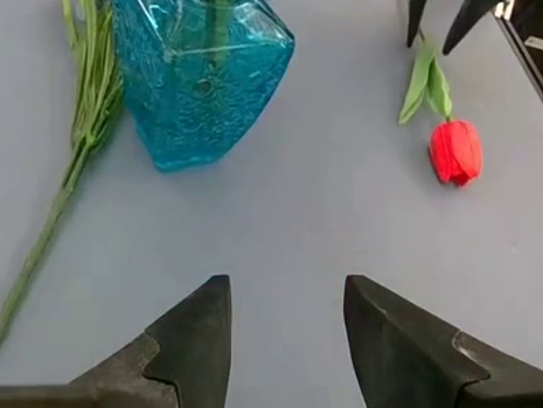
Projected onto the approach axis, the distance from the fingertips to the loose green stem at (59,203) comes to 12 cm.
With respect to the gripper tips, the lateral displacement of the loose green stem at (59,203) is 11 cm to the left.
